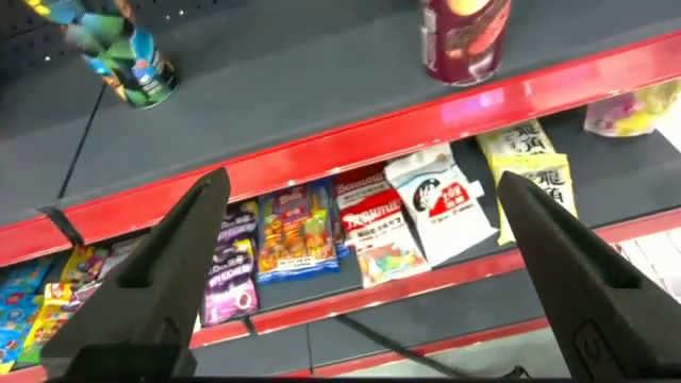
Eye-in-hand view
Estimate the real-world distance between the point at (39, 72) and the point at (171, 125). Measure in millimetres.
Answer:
344 mm
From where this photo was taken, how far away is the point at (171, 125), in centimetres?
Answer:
35.6 cm
